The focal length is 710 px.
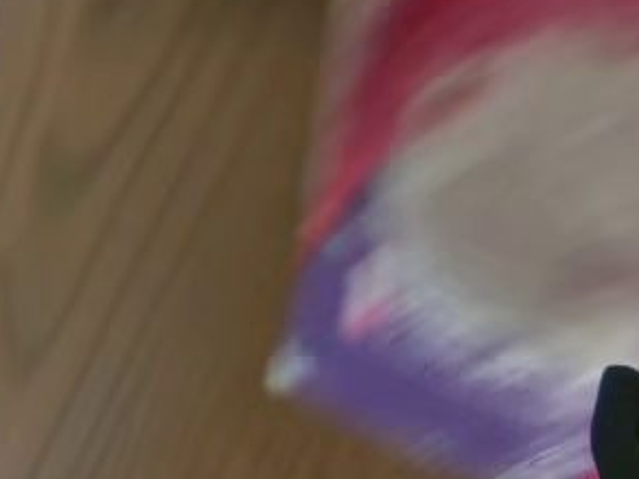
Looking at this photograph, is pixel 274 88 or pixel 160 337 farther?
pixel 160 337

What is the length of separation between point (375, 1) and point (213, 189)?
86mm

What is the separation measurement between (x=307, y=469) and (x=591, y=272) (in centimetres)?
11.5

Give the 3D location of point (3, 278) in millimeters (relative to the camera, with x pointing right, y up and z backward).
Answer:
(-150, -19, -325)

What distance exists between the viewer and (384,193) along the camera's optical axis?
211mm

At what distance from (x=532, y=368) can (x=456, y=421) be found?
2.9cm

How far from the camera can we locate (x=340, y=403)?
231 mm

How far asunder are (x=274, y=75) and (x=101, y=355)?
0.473ft

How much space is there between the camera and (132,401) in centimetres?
28.7

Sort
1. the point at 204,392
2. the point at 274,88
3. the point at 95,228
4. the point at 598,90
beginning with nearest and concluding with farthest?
the point at 598,90
the point at 274,88
the point at 204,392
the point at 95,228

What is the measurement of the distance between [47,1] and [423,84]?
0.568 feet

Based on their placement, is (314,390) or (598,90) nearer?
(598,90)

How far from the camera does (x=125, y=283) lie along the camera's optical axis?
0.279 meters

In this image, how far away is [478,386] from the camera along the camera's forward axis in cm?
20.6

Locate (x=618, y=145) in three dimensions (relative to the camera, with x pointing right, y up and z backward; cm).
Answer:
(7.1, 2.3, -17.6)

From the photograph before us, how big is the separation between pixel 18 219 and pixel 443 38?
0.698 ft

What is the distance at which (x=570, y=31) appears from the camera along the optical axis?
177 mm

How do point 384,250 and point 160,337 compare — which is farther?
point 160,337

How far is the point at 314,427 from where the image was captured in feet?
0.782

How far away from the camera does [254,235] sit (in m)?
0.240

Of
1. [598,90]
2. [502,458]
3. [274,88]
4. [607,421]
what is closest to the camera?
[607,421]

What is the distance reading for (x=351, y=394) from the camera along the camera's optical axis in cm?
22.9

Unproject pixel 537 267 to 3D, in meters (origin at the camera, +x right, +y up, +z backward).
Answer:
(0.056, -0.007, -0.191)
